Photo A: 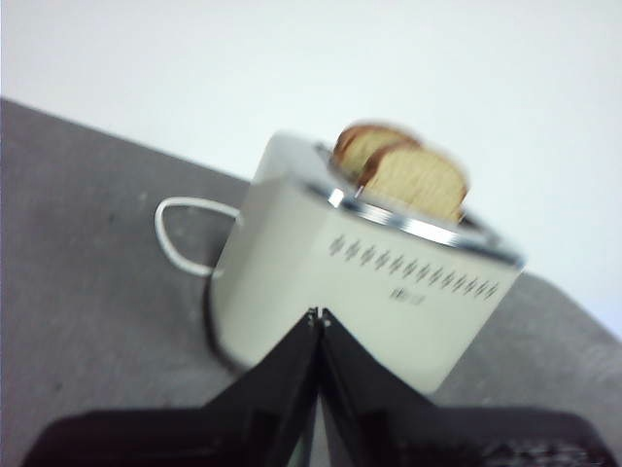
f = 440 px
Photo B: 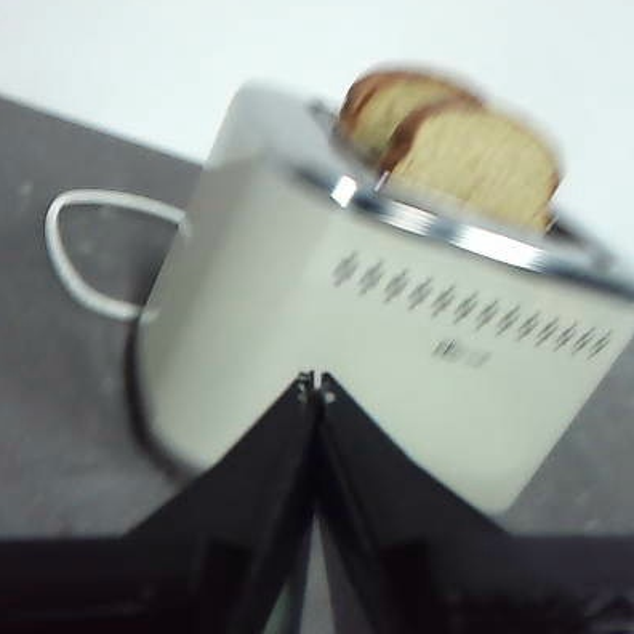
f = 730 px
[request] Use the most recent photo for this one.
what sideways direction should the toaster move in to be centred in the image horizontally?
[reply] left
